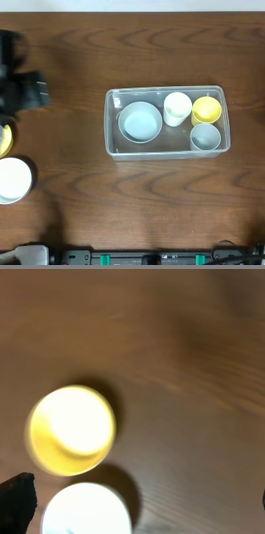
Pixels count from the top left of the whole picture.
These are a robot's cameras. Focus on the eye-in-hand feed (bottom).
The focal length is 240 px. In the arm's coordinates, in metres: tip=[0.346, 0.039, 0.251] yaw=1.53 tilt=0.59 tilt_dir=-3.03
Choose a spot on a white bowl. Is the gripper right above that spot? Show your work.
White bowl: at (87, 508)
Spot straight below the gripper: (163, 446)
Gap right in the image ≈ -0.113 m
Gap up in the image ≈ -0.092 m
Image right, in the arm's axes = (cos(yaw), sin(yaw)) = (cos(1.53), sin(1.53)) = (0.041, 0.999)
Image up, in the arm's axes = (-sin(yaw), cos(yaw)) = (-0.999, 0.041)
Move = gap right × image right + gap up × image up = -0.113 × (0.041, 0.999) + (-0.092) × (-0.999, 0.041) = (0.087, -0.117) m
Goal = tip + move = (0.346, 0.039) + (0.087, -0.117) = (0.433, -0.078) m
Length of the move = √(0.087² + (-0.117)²) = 0.146 m
Lined up (within 0.02 m)? 0.146 ≥ 0.02, so no
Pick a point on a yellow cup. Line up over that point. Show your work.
Yellow cup: at (72, 430)
Spot straight below the gripper: (163, 446)
Gap right in the image ≈ -0.143 m
Gap up in the image ≈ 0.023 m
Image right, in the arm's axes = (cos(yaw), sin(yaw)) = (cos(1.53), sin(1.53)) = (0.041, 0.999)
Image up, in the arm's axes = (-sin(yaw), cos(yaw)) = (-0.999, 0.041)
Move = gap right × image right + gap up × image up = -0.143 × (0.041, 0.999) + 0.023 × (-0.999, 0.041) = (-0.029, -0.142) m
Goal = tip + move = (0.346, 0.039) + (-0.029, -0.142) = (0.317, -0.103) m
Length of the move = √((-0.029)² + (-0.142)²) = 0.145 m
Already lined up (within 0.02 m)? 0.145 ≥ 0.02, so no
